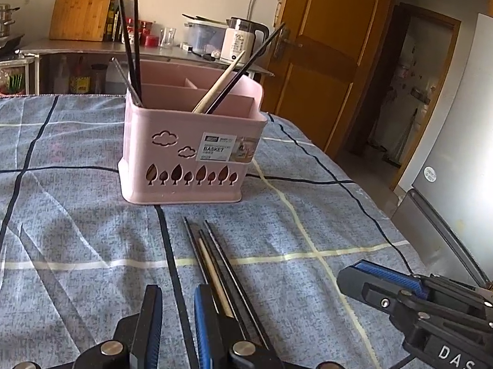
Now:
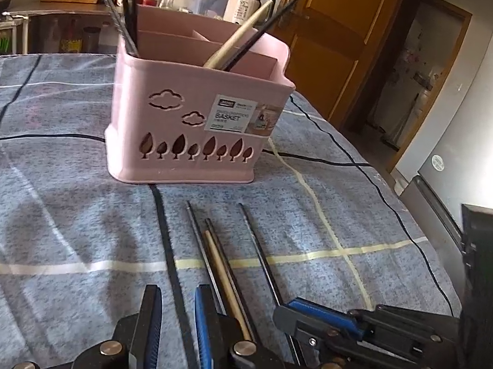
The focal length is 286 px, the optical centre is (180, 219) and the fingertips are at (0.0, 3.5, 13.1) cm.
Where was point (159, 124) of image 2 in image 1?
[160, 157]
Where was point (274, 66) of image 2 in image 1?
[252, 104]
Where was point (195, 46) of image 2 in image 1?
[186, 94]
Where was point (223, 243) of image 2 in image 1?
[213, 248]
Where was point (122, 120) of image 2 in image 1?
[132, 156]
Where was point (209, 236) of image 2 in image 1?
[201, 243]
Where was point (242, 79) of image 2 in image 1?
[223, 119]
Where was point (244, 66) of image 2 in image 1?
[225, 107]
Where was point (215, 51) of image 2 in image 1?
[202, 97]
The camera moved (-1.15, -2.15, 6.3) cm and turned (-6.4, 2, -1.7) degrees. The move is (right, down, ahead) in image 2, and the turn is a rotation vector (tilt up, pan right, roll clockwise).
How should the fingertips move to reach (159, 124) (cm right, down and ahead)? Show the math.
Same point in image 1: (160, 157)
Lens distortion: small
Corrected for the turn = (160, 157) rotated by (6.4, -2, 1.7) degrees = (152, 122)
Disparity in x = 152 − 159 = -7 px, too small to triangulate
Depth ≈ 21.4 cm
Right of the camera ≈ -1.7 cm
Down from the camera ≈ -7.5 cm
From the fingertips = (right, down, depth) − fingertips = (-1.7, -7.5, 21.4) − (0.0, 3.5, 13.1) = (-1.7, -11.0, 8.3) cm
If I closed now, would that point be between the fingertips? no
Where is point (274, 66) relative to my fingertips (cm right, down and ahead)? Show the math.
Same point in image 1: (252, 104)
Lens distortion: too large to triangulate
Depth ≈ 23.7 cm
Right of the camera ≈ 9.0 cm
Down from the camera ≈ -14.8 cm
From the fingertips = (right, down, depth) − fingertips = (9.0, -14.8, 23.7) − (0.0, 3.5, 13.1) = (9.0, -18.3, 10.6) cm
If I closed now, would that point be between the fingertips? no
